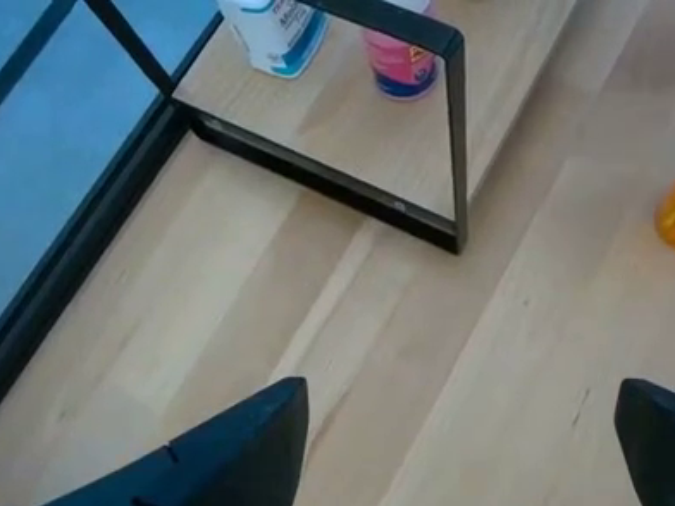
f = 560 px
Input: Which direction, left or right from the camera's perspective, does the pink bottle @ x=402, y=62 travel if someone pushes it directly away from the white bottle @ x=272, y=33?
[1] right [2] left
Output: [1]
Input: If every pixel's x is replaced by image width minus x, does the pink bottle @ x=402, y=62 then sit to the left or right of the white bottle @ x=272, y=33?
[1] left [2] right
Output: [1]
